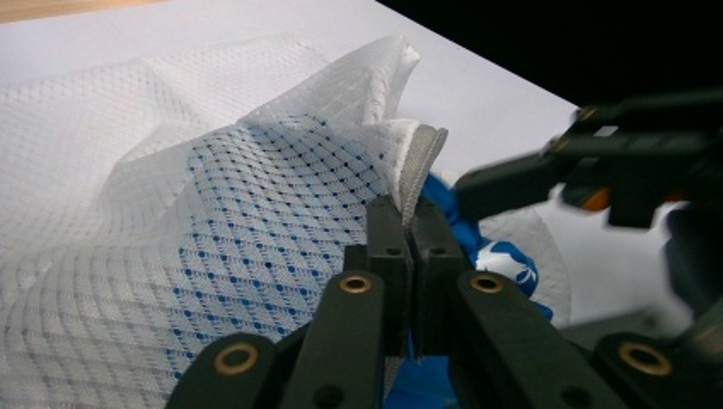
Query: depth from camera for the blue garment at pixel (x=505, y=256)
Result: 5.2 inches
Query: Which has more distance from the camera: the point at (x=534, y=97) or the point at (x=652, y=299)?
Result: the point at (x=534, y=97)
Query: How far back from the lens is the point at (x=21, y=329)?
Result: 5.4 inches
Query: Tell me how far it is between the blue garment at pixel (x=505, y=256) and the point at (x=624, y=166).
Result: 2.2 inches
Query: Estimate the camera's range to the point at (x=548, y=167).
Result: 5.7 inches
Query: depth of the point at (x=26, y=120)
Result: 8.7 inches
Query: From the viewpoint of this shot, is the point at (x=350, y=181) under 4 inches away? Yes or no?
Result: no
